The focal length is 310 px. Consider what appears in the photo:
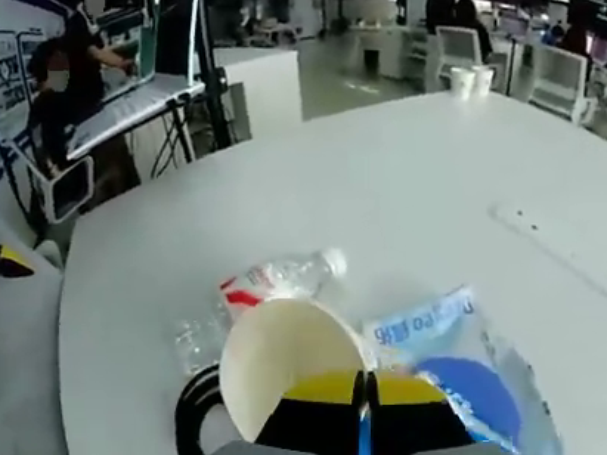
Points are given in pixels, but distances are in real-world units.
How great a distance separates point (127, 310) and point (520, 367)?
1.310ft

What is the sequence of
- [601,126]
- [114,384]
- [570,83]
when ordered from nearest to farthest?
[114,384], [570,83], [601,126]

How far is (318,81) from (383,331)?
14.050 ft

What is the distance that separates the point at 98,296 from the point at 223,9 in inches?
211.30

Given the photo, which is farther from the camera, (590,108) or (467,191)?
(590,108)

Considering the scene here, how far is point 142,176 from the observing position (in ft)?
5.613

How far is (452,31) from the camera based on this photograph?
2062 mm

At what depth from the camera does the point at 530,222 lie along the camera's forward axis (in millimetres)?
328

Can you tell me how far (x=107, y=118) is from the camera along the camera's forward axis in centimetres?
48.7

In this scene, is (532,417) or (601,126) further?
(601,126)

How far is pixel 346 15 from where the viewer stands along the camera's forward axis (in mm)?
4427

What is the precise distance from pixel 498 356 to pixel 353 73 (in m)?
4.730

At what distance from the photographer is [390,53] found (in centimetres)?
368.5

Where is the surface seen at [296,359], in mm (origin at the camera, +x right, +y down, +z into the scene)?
(-5, 56, 124)

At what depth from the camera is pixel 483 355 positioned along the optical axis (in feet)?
0.670

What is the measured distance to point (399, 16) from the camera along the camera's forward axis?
4239 mm

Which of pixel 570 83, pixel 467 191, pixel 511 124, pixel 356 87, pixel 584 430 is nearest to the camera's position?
pixel 584 430

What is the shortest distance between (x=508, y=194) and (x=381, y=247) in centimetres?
22.5

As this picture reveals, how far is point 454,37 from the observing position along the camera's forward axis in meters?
2.100

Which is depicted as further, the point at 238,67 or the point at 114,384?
the point at 238,67

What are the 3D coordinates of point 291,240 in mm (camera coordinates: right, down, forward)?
(-14, 15, 369)

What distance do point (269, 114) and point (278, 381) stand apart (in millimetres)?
2037

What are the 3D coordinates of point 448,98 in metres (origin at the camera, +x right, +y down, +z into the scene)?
(0.389, -0.368, 0.748)
